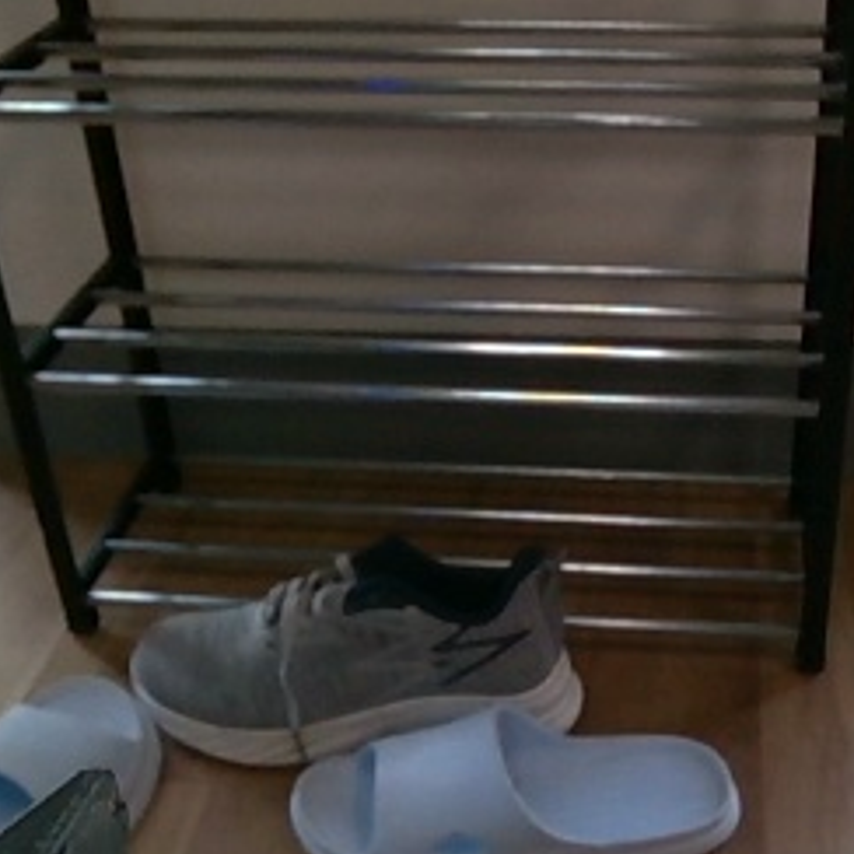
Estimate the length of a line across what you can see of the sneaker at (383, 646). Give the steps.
Physical size ≈ 25.5 cm
Endpoints: (131, 678), (562, 624)
Size in the image = √((562 − 131)² + (678 − 624)²) = 434 px
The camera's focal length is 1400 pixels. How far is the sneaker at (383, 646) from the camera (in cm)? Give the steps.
Depth = focal length × physical size ÷ size in the image = 1400 × 25.5 ÷ 434 = 82.3 cm
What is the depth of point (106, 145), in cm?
95.1
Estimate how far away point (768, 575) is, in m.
0.957
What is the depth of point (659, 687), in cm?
88.2
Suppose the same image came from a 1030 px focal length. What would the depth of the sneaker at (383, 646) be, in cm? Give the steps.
Depth = focal length × physical size ÷ size in the image = 1030 × 25.5 ÷ 434 = 60.5 cm
